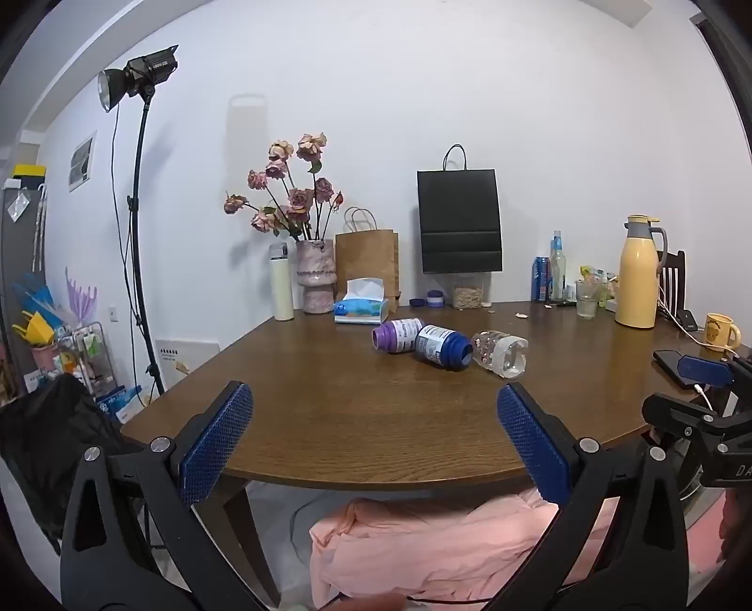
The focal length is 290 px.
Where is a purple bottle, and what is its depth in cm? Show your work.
Location: (395, 336)
Edge pixels: (397, 320), (400, 352)
Apparent span = √((400 − 397)² + (352 − 320)²) = 32 px
Actual span ≈ 6.3 cm
Depth = focal length × actual span / apparent span = 290 × 6.3 / 32 = 57.1 cm
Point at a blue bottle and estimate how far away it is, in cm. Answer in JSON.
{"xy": [445, 347], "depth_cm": 46.1}
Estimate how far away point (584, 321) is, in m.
0.665
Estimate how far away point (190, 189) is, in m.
0.978
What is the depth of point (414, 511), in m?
0.330
